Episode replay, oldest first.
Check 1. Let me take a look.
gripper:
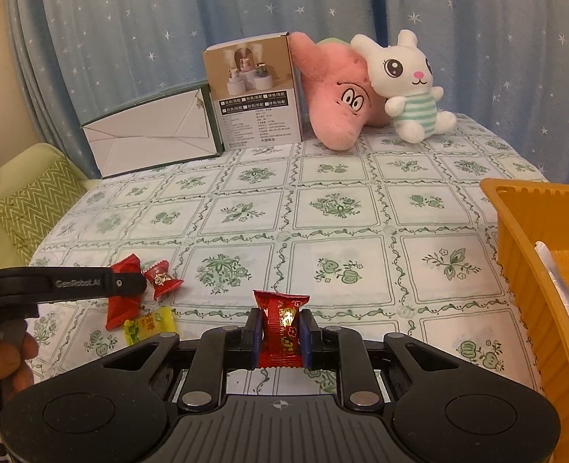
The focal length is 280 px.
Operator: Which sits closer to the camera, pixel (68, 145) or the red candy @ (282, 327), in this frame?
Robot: red candy @ (282, 327)
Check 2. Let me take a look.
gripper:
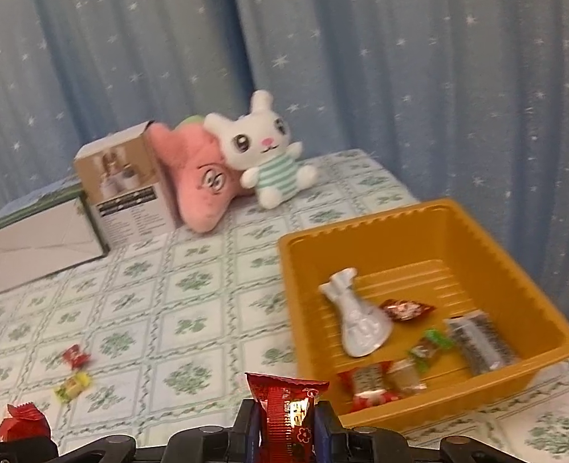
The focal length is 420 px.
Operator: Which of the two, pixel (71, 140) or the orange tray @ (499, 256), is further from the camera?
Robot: pixel (71, 140)
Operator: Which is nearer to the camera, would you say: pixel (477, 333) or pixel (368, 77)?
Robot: pixel (477, 333)
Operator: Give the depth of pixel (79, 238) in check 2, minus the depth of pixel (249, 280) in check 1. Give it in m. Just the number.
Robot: 0.456
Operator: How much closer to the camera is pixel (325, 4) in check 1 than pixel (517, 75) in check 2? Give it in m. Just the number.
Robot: 0.332
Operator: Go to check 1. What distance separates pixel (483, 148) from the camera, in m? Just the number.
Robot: 0.371
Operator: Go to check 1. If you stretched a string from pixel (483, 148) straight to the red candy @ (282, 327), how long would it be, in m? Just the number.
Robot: 0.443
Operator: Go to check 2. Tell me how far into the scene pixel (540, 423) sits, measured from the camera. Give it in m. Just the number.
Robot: 0.270
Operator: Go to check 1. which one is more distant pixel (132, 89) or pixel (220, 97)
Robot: pixel (132, 89)
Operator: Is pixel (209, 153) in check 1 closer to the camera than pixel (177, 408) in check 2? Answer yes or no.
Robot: No
